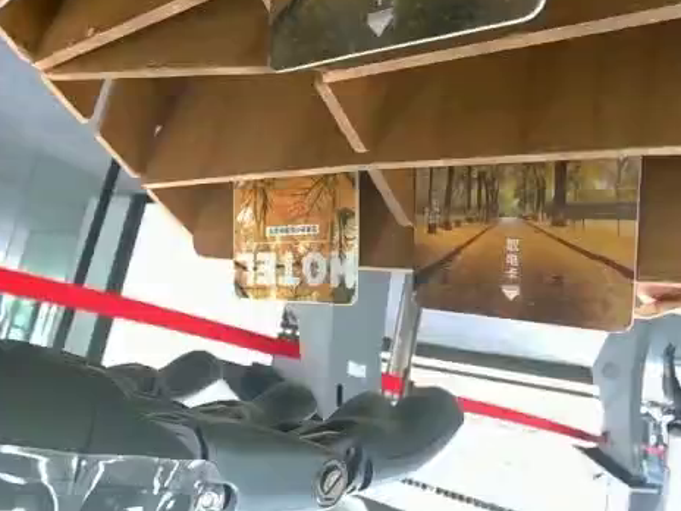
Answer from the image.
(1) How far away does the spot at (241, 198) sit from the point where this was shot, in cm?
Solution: 20.4
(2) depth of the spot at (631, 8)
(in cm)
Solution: 9.6
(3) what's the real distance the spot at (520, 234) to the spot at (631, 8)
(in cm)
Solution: 6.0
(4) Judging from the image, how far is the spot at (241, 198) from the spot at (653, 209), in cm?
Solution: 12.0
